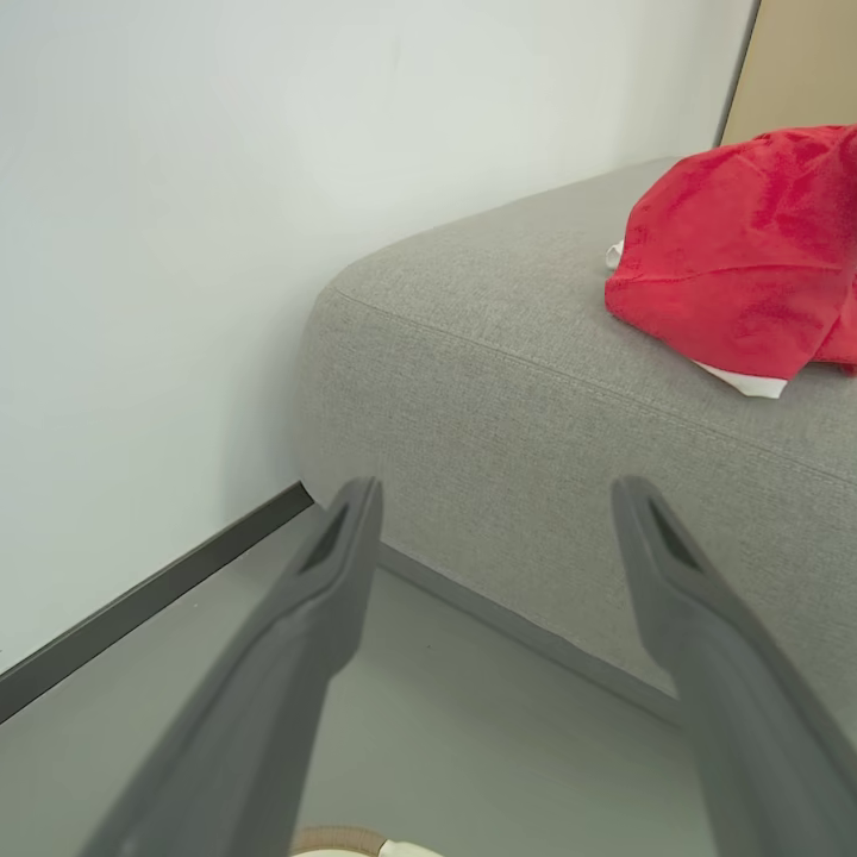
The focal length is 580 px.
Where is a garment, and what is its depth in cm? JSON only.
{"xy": [761, 230], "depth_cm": 34.5}
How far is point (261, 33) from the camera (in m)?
0.452
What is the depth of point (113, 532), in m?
0.518
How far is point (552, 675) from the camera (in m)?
0.578
